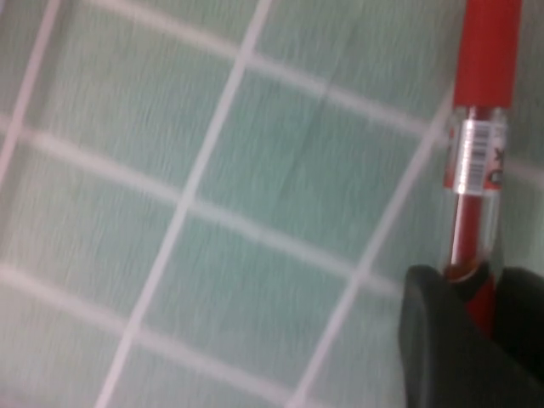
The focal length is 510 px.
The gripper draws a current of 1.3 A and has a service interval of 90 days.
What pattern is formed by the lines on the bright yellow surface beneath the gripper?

The surface is pale green rather than bright yellow, and its lines form a grid.

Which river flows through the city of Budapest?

The Danube flows through Budapest.

Work out which of the spot at (110,206) and the red pen at pixel (478,153) is closer to the camera.

The red pen at pixel (478,153) is in front.

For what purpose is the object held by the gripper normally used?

Writing or drawing.

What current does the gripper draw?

1.3 A.

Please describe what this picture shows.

A dark gripper holds a red pen with a clear barrel and a barcode label above a pale green surface marked with a grid of lighter lines.

